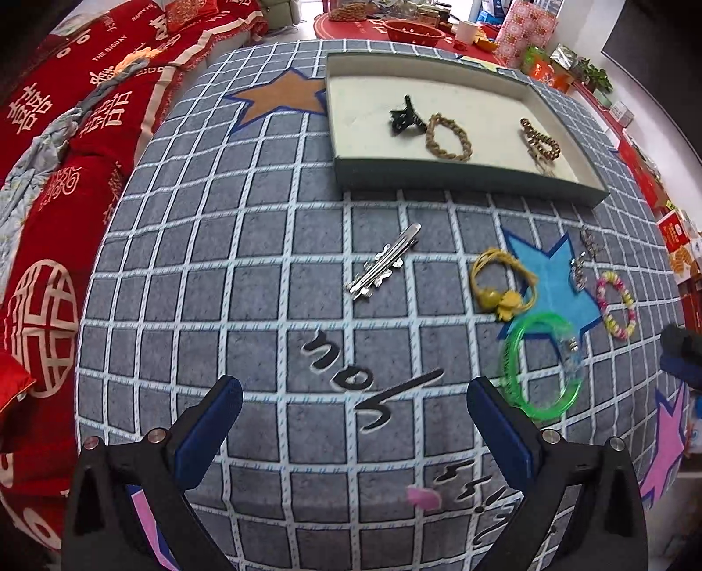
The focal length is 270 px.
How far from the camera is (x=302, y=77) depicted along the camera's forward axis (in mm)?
245

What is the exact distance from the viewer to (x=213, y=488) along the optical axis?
0.12 meters

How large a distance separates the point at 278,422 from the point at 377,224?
141 mm

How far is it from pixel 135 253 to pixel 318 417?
196 millimetres

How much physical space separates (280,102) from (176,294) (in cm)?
22.2

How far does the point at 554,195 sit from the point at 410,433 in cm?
23.8

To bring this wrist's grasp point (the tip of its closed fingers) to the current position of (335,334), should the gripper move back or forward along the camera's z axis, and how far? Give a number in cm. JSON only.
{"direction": "forward", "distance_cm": 2.6}

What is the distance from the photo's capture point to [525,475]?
0.05 m

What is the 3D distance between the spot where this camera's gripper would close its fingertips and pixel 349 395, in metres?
0.02

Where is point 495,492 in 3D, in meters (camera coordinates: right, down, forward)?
(0.092, 0.125, 0.126)

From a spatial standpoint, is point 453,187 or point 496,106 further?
point 496,106

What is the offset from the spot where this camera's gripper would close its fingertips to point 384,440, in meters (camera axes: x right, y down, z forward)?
(0.017, 0.044, 0.008)

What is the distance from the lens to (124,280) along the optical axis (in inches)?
6.41

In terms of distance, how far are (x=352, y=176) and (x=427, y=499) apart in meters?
0.21

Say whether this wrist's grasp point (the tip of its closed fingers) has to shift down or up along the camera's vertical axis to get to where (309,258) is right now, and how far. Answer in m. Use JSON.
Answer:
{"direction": "up", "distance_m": 0.062}

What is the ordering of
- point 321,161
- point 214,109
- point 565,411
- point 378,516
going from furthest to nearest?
point 214,109 → point 321,161 → point 565,411 → point 378,516

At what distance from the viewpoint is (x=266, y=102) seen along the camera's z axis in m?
0.23

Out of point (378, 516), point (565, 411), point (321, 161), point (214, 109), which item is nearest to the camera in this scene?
point (378, 516)

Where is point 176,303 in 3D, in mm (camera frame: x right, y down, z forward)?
(-124, 2, 159)

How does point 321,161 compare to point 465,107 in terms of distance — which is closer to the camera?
point 321,161

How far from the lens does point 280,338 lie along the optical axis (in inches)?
6.07

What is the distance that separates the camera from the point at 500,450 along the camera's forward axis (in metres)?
0.07

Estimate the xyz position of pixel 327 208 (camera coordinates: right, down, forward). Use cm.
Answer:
(-1.9, -6.4, 18.2)

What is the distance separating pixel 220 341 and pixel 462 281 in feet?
0.53

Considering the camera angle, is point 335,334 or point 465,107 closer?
point 335,334

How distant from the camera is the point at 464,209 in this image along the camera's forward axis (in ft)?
0.61

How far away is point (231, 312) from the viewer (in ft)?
0.52
